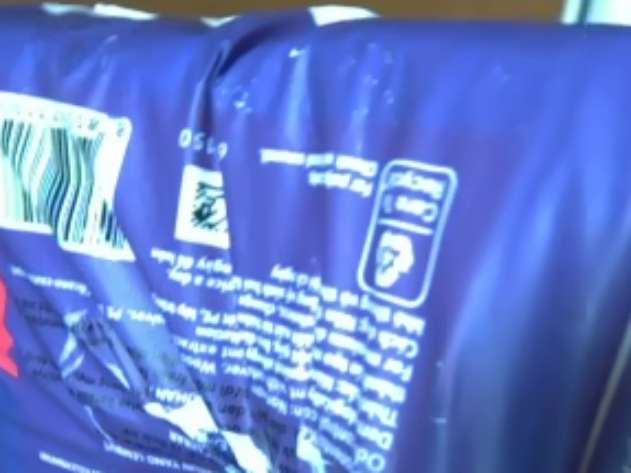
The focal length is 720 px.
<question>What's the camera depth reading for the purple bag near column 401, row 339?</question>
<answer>6.6 cm.</answer>
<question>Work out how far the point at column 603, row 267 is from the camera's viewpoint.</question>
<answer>5.8 cm.</answer>
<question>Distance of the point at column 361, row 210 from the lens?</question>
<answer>6.8 cm.</answer>
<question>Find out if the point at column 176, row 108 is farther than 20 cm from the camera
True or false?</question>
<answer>False.</answer>
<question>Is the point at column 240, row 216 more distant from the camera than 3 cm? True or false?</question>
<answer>True.</answer>
